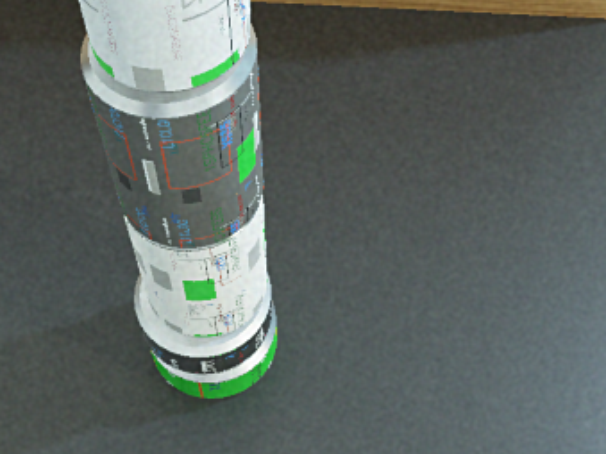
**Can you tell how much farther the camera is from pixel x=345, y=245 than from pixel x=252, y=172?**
About 23.4 centimetres.

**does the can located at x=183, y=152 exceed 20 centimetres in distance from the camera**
Yes.

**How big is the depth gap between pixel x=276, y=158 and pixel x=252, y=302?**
About 16.6 centimetres.

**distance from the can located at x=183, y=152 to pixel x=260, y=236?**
About 12.2 centimetres.

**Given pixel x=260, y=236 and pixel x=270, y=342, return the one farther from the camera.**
Pixel x=270, y=342.

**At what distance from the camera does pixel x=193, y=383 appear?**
About 56.7 centimetres.

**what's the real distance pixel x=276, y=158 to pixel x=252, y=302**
About 19.3 centimetres.

